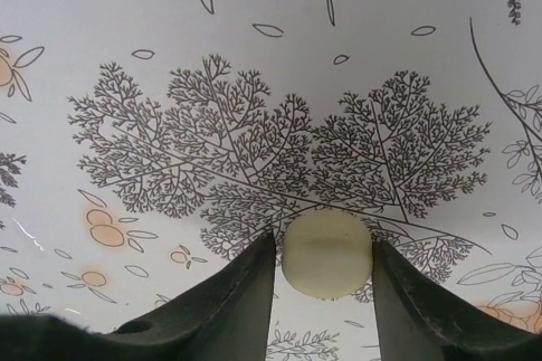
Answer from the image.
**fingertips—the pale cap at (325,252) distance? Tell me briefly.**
About 0.5 inches.

